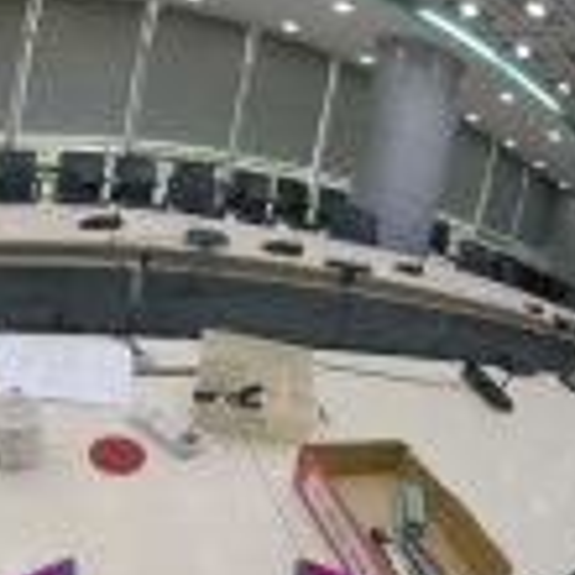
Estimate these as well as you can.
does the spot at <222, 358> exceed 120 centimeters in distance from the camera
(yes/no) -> No
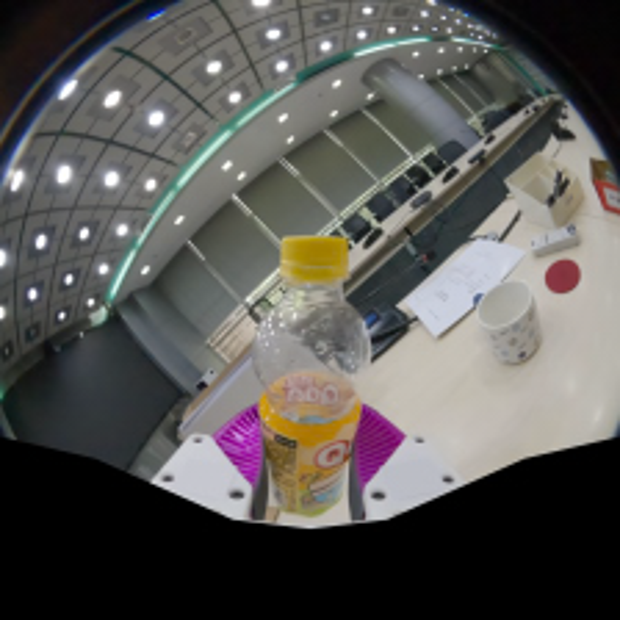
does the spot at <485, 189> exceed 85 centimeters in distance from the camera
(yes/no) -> Yes
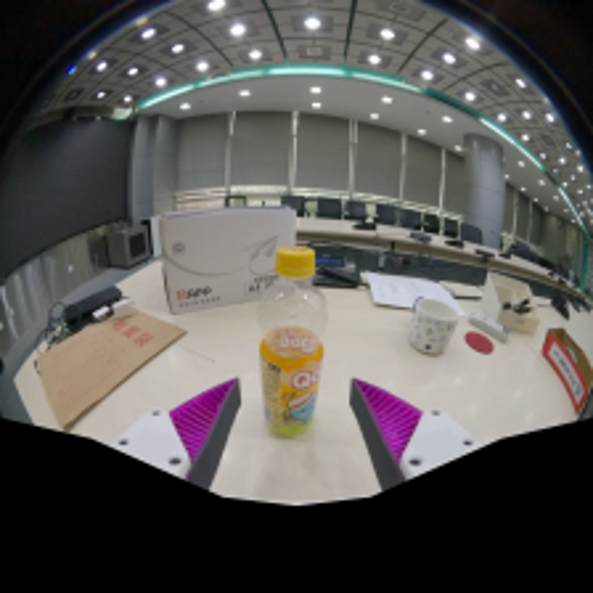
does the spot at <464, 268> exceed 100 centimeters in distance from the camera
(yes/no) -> Yes
